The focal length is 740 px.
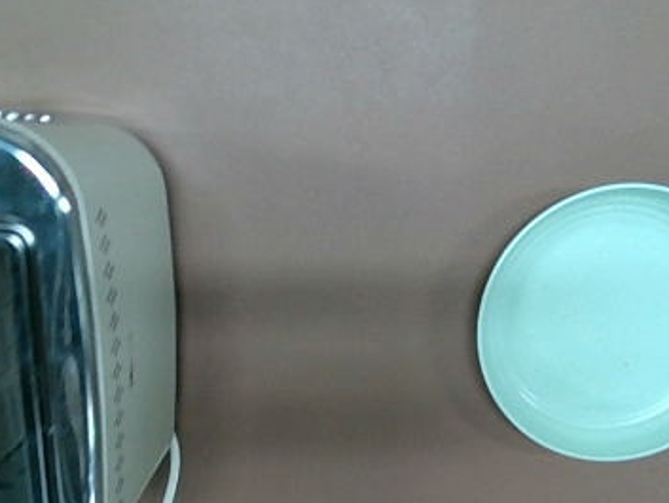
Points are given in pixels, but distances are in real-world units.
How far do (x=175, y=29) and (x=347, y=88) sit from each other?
11.8 cm

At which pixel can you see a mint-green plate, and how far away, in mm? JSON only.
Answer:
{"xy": [622, 319], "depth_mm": 517}

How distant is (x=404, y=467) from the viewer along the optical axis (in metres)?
0.54

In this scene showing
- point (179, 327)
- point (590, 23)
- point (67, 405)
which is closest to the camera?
point (67, 405)

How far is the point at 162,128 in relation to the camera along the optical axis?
20.07 inches

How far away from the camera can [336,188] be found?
513 mm

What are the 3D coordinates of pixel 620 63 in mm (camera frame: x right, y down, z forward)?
(190, -124, 496)

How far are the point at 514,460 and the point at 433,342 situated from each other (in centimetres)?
11.3

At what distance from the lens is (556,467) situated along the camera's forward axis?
540mm

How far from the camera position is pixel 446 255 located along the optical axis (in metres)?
0.52

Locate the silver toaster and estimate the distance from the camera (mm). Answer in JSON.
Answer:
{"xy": [118, 308], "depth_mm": 390}

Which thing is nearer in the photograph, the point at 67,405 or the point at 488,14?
the point at 67,405

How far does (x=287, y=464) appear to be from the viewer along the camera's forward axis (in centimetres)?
54.4

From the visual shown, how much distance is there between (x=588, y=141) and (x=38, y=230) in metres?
0.35

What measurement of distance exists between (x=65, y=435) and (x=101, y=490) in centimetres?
3.7

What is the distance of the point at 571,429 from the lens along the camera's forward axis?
1.722 feet

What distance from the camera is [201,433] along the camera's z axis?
0.54 m

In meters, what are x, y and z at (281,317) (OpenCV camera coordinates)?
(-0.038, 0.048, 0.528)
